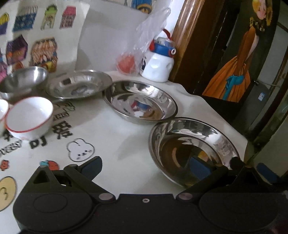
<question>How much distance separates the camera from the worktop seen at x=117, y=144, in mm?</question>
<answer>207 mm.</answer>
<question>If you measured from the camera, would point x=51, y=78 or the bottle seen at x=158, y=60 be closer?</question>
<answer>Point x=51, y=78.</answer>
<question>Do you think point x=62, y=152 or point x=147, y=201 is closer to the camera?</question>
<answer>Point x=147, y=201.</answer>
